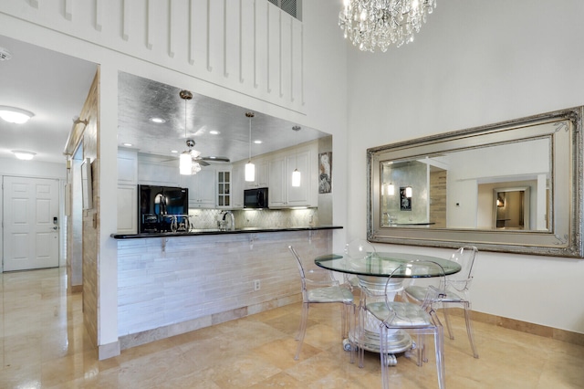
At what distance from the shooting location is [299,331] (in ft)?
9.80

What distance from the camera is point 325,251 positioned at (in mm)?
4441

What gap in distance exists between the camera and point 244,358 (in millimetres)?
2426

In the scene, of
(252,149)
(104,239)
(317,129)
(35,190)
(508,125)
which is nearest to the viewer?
(104,239)

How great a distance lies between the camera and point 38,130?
14.3 feet

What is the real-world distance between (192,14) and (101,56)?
3.22ft

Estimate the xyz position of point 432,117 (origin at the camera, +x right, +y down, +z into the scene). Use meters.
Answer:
(1.80, -0.98, 3.73)

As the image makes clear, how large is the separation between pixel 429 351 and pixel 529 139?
232 centimetres

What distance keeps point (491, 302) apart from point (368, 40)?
3037 millimetres

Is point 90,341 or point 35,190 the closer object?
point 90,341

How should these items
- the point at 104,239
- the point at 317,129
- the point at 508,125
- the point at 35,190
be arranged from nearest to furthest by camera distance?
the point at 104,239
the point at 508,125
the point at 317,129
the point at 35,190

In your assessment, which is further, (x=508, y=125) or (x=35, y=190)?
(x=35, y=190)

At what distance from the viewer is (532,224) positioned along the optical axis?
2.96 m

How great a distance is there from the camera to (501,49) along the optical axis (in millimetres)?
3184

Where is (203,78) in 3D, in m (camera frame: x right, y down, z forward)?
(-0.91, -1.20, 3.02)

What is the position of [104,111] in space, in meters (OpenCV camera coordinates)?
(-1.57, -0.69, 2.45)

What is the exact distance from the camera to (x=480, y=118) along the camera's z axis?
332cm

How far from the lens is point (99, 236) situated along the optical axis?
2422 millimetres

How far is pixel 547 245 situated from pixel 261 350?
2905 mm

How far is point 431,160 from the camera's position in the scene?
3.77 m

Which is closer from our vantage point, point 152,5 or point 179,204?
point 152,5

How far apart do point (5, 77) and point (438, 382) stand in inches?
173

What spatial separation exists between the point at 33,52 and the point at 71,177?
3.04 m
